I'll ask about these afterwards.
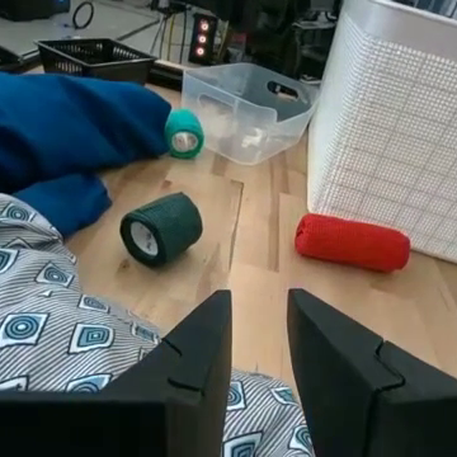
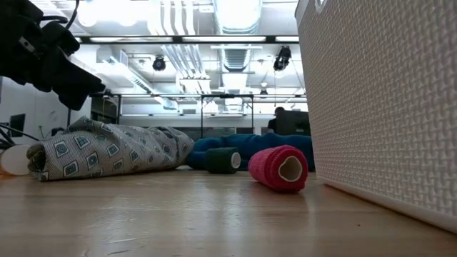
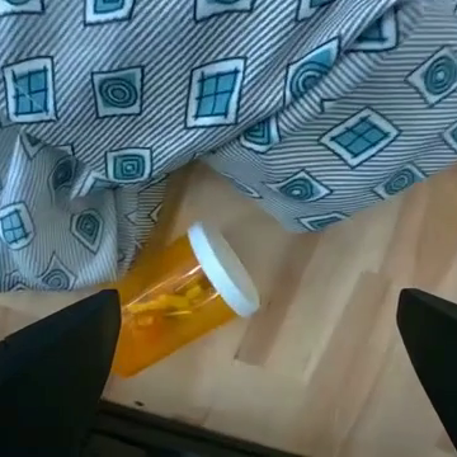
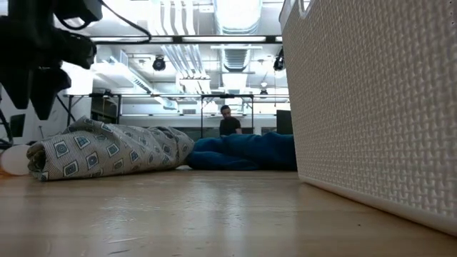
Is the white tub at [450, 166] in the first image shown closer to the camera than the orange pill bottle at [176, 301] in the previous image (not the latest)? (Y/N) N.
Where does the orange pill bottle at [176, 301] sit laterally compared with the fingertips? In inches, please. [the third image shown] Left by 1.1 in.
